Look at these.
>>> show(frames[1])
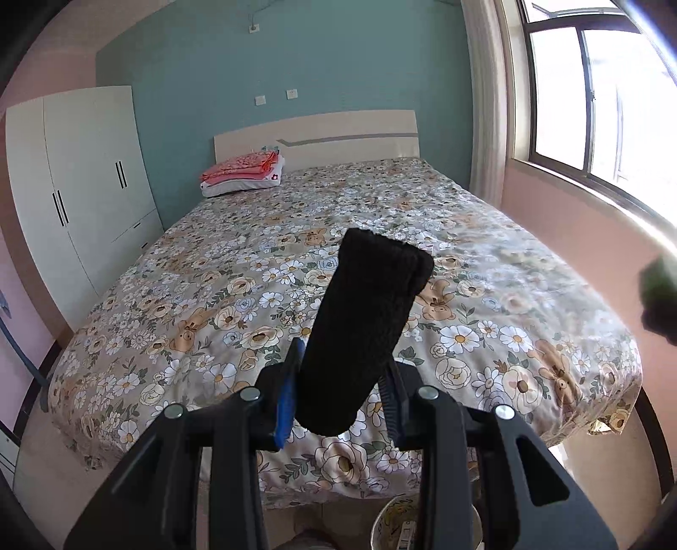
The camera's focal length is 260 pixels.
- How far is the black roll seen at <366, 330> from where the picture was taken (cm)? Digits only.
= 8.2
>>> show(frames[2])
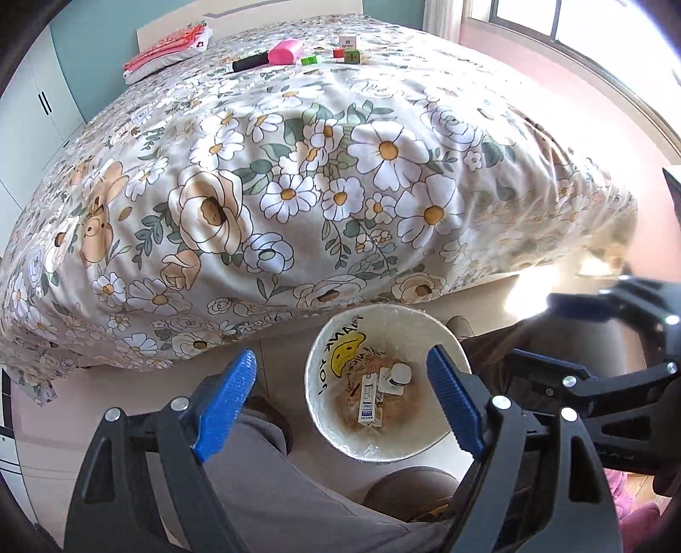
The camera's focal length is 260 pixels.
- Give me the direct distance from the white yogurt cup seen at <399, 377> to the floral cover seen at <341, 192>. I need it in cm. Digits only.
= 43.8
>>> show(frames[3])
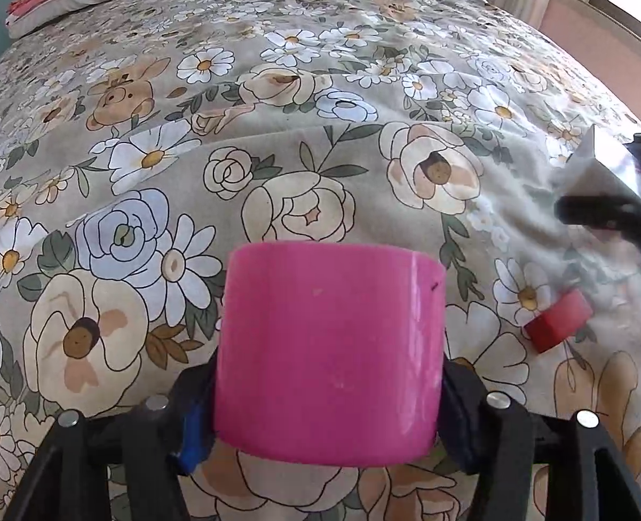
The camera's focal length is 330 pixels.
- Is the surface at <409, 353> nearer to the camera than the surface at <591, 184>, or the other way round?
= surface at <409, 353>
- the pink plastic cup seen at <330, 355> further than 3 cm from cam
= yes
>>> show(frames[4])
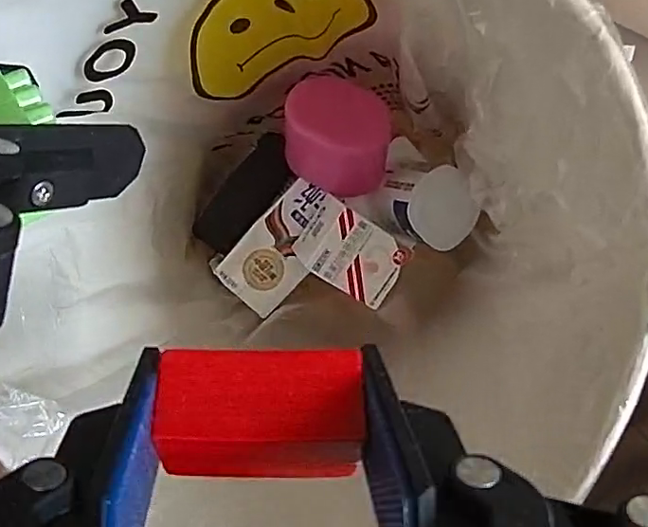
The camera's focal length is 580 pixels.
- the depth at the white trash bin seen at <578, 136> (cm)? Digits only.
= 17.1
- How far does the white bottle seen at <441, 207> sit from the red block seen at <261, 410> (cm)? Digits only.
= 25.6
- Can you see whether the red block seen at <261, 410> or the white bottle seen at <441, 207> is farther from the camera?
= white bottle
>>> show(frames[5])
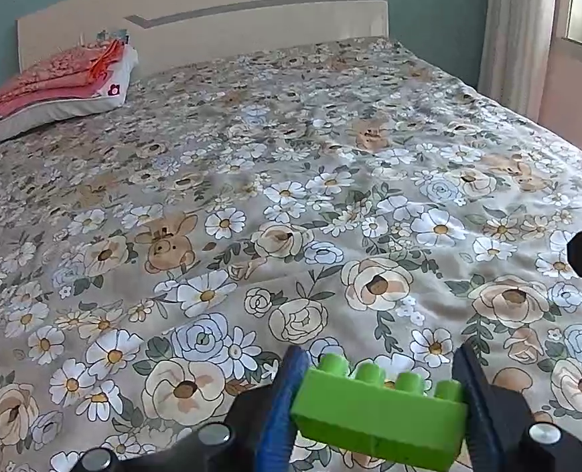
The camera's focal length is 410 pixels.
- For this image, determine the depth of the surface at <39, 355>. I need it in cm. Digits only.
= 43.9
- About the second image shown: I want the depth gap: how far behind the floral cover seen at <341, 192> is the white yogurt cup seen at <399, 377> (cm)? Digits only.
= 30.4
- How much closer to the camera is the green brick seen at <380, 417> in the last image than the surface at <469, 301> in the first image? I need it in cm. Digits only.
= 46.5
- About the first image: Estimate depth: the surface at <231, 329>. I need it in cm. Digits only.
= 56.7
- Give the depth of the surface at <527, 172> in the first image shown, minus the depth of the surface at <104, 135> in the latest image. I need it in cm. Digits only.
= 25.1
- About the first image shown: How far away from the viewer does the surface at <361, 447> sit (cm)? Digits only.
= 33.9
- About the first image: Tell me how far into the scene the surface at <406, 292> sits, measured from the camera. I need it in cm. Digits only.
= 7.8
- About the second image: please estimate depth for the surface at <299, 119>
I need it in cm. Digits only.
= 22.4
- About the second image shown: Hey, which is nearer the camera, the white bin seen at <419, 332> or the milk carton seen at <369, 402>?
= white bin
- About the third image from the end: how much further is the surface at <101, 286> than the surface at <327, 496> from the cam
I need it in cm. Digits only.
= 4.3
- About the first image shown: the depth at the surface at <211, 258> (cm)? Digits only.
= 91.4
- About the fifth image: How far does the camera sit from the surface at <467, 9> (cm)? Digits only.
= 174.4
